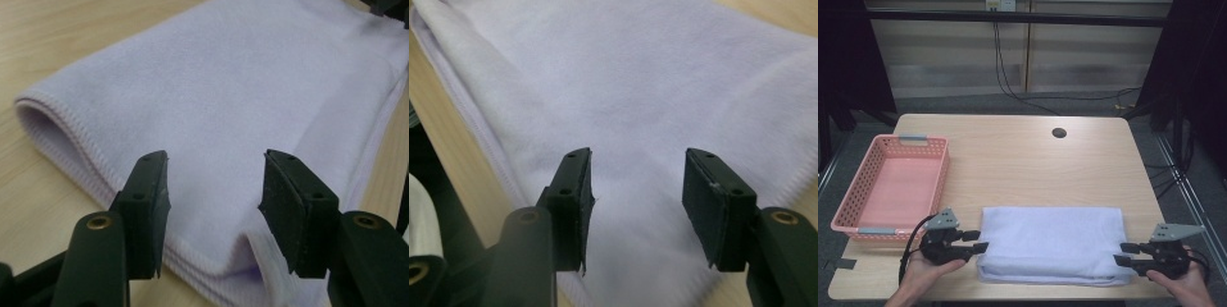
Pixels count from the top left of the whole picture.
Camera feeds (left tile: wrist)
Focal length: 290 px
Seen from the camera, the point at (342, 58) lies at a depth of 284 mm.
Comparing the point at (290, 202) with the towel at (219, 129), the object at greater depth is the towel at (219, 129).
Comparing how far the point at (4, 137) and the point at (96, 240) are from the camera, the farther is the point at (4, 137).
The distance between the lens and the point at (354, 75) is 268 mm.
